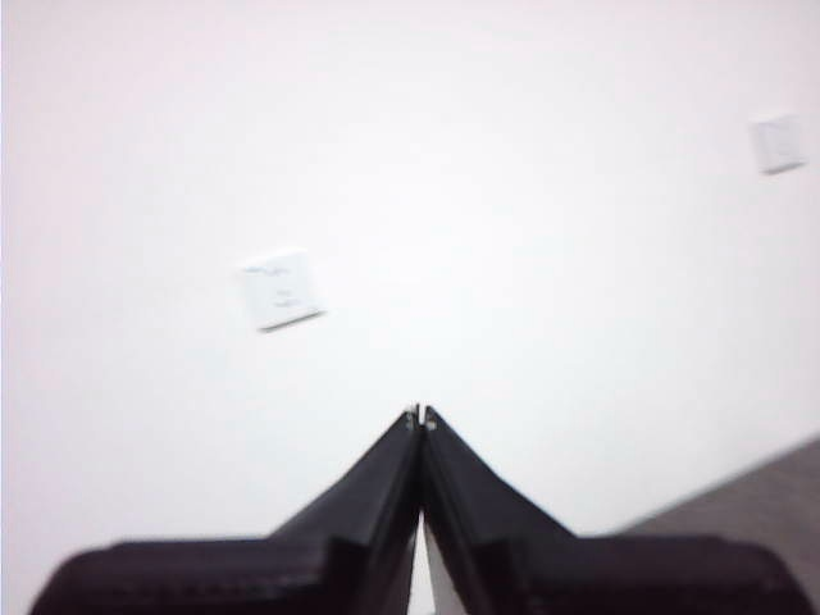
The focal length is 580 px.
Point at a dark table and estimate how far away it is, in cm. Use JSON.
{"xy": [756, 492], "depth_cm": 90.0}
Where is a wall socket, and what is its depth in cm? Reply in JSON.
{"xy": [279, 288], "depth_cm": 78.1}
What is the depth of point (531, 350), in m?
0.874
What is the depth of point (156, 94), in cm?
73.1
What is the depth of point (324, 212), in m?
0.790
